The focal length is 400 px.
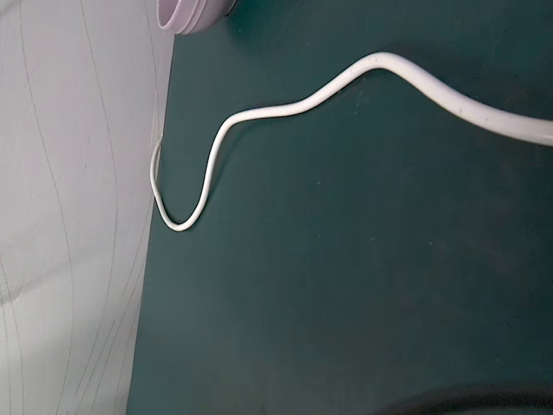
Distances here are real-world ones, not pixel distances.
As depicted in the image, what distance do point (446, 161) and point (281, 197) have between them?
130 millimetres

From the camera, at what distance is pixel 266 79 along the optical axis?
375 mm

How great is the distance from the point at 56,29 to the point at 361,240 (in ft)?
1.795

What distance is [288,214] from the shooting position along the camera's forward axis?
0.313 metres

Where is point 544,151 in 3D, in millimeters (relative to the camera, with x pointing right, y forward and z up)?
(100, 188, 18)

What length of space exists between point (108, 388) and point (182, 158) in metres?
0.369

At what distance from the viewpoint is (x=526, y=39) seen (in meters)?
0.204

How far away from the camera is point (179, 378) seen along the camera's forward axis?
1.359 feet

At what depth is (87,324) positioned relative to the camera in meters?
0.574

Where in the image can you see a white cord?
(282, 108)

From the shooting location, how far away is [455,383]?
0.191 meters

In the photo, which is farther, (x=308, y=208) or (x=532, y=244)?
(x=308, y=208)

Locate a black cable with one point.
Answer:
(470,405)

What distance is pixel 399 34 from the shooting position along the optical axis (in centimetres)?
26.0

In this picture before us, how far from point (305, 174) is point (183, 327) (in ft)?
0.726

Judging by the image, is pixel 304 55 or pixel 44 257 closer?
pixel 304 55

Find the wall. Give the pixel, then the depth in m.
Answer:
(1, 152), 0.515 m

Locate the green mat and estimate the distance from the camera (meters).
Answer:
(407, 309), 0.218 meters

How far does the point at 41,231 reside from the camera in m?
0.541

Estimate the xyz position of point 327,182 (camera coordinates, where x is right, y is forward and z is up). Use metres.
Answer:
(0.030, 0.285, 0.014)

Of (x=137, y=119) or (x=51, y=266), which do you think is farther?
(x=137, y=119)
